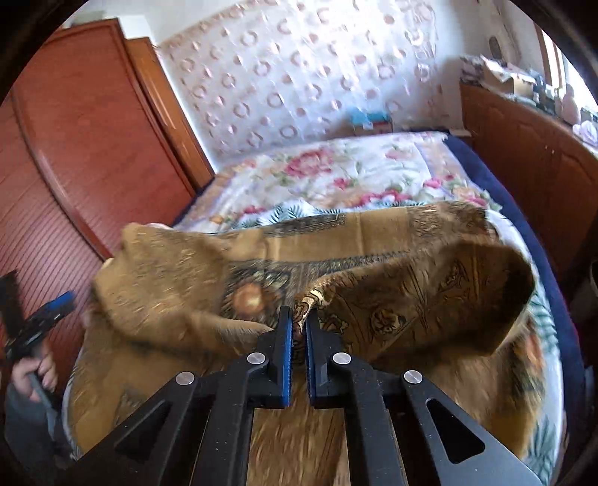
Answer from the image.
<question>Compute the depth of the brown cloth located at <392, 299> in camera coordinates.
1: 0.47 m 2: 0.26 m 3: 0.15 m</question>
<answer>3: 0.15 m</answer>
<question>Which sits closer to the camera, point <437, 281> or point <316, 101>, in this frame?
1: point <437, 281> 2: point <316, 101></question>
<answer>1: point <437, 281></answer>
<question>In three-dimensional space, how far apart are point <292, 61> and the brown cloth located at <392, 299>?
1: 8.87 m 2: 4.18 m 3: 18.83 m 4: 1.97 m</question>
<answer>4: 1.97 m</answer>
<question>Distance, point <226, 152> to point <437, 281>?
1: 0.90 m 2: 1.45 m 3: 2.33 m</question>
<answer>3: 2.33 m</answer>
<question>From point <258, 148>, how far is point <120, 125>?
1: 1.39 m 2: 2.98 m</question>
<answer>1: 1.39 m</answer>
